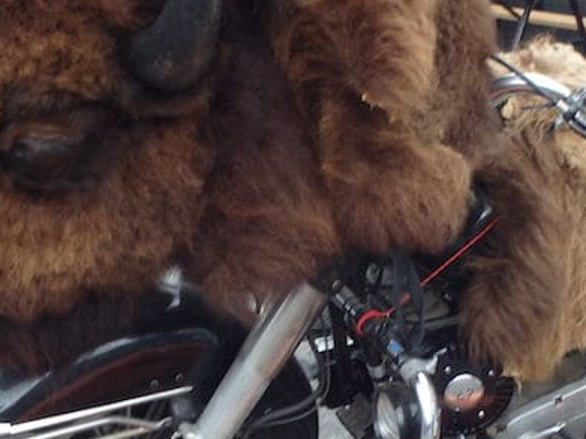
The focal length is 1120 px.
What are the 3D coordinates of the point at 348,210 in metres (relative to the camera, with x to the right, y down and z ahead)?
(0.09, -0.02, 1.89)

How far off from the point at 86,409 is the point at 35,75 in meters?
0.69

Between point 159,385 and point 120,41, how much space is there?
750 millimetres

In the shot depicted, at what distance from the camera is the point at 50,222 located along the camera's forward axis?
1.82 metres

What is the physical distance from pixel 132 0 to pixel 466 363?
104 cm

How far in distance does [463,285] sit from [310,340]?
1.20 feet

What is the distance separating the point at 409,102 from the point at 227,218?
361mm

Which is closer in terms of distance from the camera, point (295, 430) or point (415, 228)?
point (415, 228)

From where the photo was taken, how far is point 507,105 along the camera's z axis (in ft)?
7.63

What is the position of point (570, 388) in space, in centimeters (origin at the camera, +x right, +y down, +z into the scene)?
(63, 39, 251)

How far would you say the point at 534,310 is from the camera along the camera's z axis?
7.29 feet

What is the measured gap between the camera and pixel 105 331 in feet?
6.75

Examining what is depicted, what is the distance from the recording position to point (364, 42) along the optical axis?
1.78 metres

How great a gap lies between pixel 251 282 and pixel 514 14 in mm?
6714

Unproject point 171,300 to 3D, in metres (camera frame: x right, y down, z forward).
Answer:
(-0.24, 0.16, 2.26)

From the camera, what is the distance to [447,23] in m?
1.92

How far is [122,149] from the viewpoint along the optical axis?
1826mm

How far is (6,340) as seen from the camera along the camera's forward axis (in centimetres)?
198

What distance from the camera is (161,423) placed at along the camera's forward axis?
7.23 ft

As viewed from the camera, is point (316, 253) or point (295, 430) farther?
point (295, 430)
